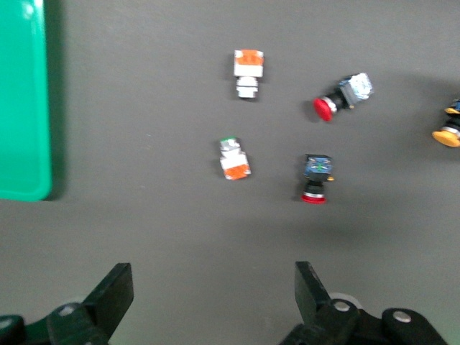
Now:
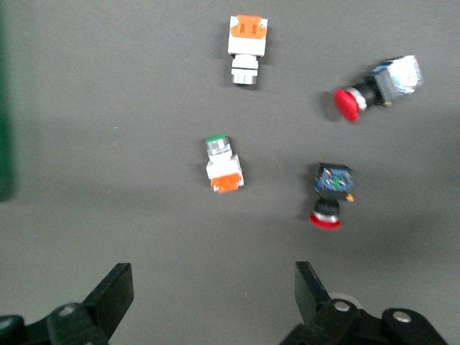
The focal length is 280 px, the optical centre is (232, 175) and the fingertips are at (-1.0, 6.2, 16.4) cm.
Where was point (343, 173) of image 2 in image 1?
[324, 160]
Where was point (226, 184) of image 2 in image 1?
[237, 173]
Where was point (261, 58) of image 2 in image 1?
[259, 79]
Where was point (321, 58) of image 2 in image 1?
[302, 77]
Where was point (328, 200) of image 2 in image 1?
[314, 181]
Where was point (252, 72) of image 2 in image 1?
[252, 88]
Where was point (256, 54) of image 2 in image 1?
[256, 76]
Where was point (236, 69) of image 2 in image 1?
[240, 87]
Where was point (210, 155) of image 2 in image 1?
[223, 151]
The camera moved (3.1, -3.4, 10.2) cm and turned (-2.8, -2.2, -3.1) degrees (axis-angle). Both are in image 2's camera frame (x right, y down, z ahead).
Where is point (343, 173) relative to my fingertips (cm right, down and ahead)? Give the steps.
Same point in image 1: (324, 160)
Lens distortion: small
With the camera's turn undone = (324, 160) rotated by (2.8, 2.2, 3.1) degrees = (337, 151)
Parallax in y = 151 − 173 = -22 px
Pixels from centre = 151 − 175 = -24 px
Depth = (focal length × move down − pixels from centre × move ahead) ÷ parallax = (280 × (-3.4) − (-24) × 10.2) ÷ (-22) = (-952 − (-244.8)) ÷ (-22) = -707.2 ÷ (-22) = 32.1 cm
Right of the camera = (x − centre x) × depth ÷ focal length = (343 − 232) × 32.1 ÷ 280 = 12.7 cm
Down from the camera = (y − centre y) × depth ÷ focal length = (173 − 175) × 32.1 ÷ 280 = -0.2 cm
Offset = (right, down, depth) − fingertips = (12.7, -0.2, 32.1) − (-1.0, 6.2, 16.4) = (13.7, -6.4, 15.7) cm
Between the fingers? no
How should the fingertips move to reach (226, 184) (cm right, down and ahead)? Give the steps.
Same point in image 1: (237, 173)
Lens distortion: small
With the camera's turn undone = (237, 173) rotated by (2.8, 2.2, 3.1) degrees = (248, 160)
Parallax in y = 160 − 184 = -24 px
Pixels from centre = 160 − 175 = -15 px
Depth = (focal length × move down − pixels from centre × move ahead) ÷ parallax = (280 × (-3.4) − (-15) × 10.2) ÷ (-24) = (-952 − (-153)) ÷ (-24) = -799 ÷ (-24) = 33.3 cm
Right of the camera = (x − centre x) × depth ÷ focal length = (226 − 232) × 33.3 ÷ 280 = -0.7 cm
Down from the camera = (y − centre y) × depth ÷ focal length = (184 − 175) × 33.3 ÷ 280 = 1.1 cm
Offset = (right, down, depth) − fingertips = (-0.7, 1.1, 33.3) − (-1.0, 6.2, 16.4) = (0.3, -5.1, 16.9) cm
Between the fingers? no
